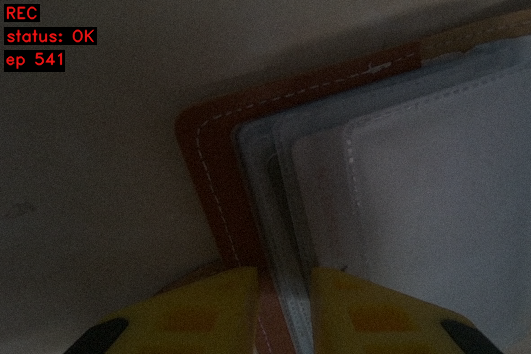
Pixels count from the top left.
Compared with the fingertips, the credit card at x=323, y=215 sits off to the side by 1 centimeter right.
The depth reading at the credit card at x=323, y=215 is 8 centimeters.
